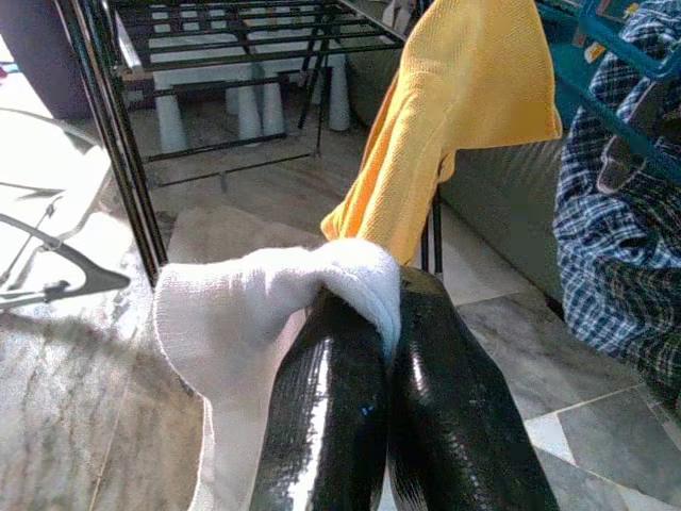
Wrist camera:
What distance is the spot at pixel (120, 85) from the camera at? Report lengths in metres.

It's roughly 0.598m from the lens.

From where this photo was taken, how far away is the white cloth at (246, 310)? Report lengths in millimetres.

Approximately 83mm.

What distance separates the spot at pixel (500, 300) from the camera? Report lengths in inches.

Looks like 41.5in.

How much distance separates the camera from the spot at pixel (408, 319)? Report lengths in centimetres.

The spot at pixel (408, 319) sits about 6.6cm away.

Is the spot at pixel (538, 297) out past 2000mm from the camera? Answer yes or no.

no

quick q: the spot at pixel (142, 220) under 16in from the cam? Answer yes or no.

no

